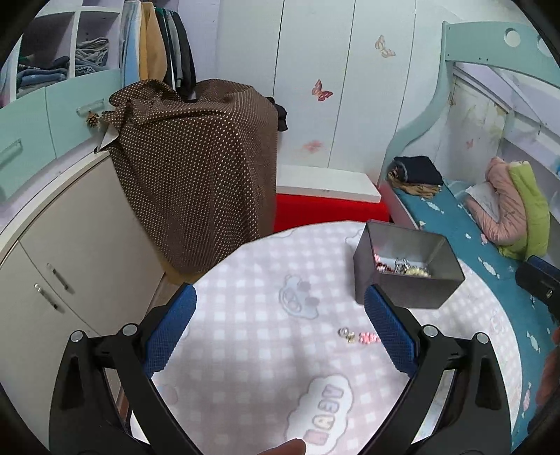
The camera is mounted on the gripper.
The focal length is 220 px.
the surface at (278, 182) depth estimate = 113.4 cm
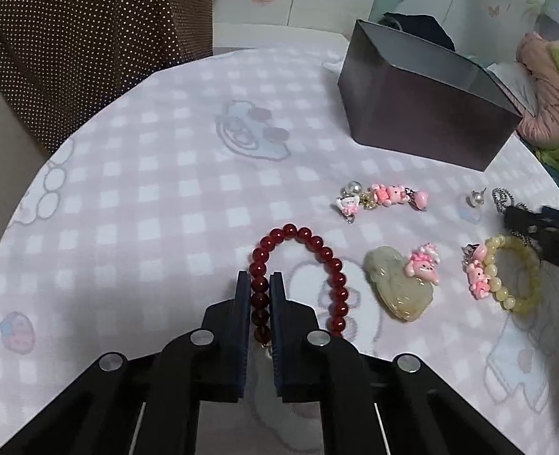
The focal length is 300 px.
the surface at (105, 268) depth estimate = 12.7 cm
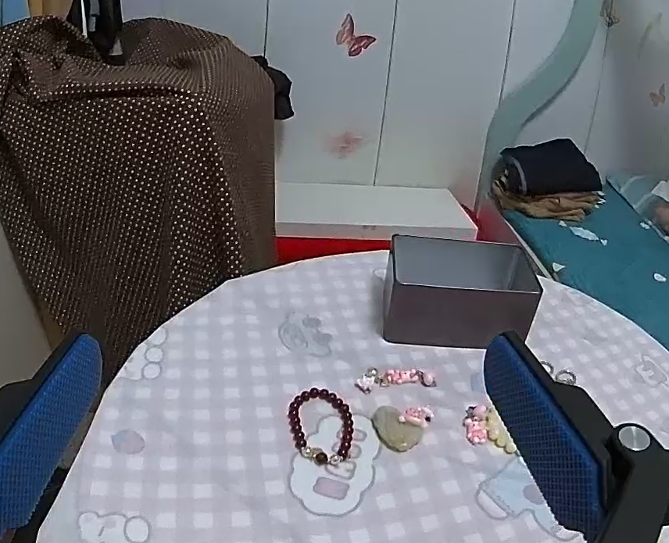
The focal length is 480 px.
the surface at (352, 222) depth estimate = 136.2 cm
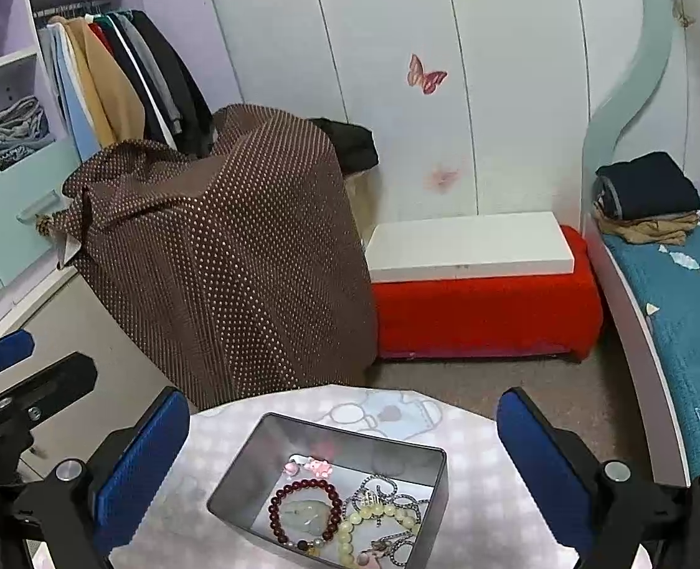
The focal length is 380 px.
the surface at (390, 363) depth estimate = 131.7 cm
